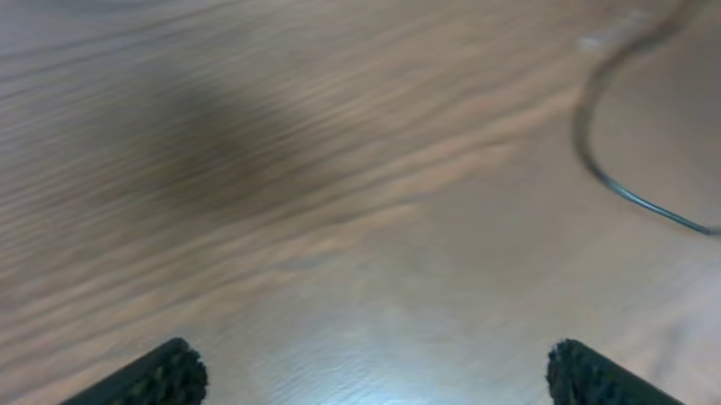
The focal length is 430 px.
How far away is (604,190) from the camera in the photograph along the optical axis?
32.6 cm

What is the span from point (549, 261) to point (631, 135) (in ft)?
0.454

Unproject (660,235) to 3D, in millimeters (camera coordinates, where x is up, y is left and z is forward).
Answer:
(-26, -237, 323)

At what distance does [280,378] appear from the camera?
0.258m

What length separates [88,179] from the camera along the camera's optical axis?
27.2cm

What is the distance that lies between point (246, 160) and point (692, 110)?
37.9 centimetres

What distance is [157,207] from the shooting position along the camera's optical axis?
0.274 metres

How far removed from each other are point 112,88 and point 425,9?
9.38 inches

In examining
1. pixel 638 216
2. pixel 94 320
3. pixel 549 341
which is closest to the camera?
pixel 94 320

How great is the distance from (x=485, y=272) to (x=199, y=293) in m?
0.190

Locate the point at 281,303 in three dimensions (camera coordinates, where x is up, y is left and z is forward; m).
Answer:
(-0.064, 0.050, 0.269)

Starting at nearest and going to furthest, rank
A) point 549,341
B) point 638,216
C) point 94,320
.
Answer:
point 94,320 < point 549,341 < point 638,216

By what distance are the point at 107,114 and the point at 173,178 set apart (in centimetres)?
6.1

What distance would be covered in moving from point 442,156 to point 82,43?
25.9cm

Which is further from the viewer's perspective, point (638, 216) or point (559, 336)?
point (638, 216)

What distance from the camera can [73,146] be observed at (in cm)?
27.7

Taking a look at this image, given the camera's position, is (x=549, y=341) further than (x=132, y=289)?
Yes

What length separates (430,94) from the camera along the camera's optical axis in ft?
1.067

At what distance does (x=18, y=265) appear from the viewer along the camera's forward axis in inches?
9.99

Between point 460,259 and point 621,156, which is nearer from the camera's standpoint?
point 460,259

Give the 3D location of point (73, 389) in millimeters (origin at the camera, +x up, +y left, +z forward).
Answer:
(-106, 162, 241)

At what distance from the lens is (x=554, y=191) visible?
12.57 inches

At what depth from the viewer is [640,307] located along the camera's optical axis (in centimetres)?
30.5
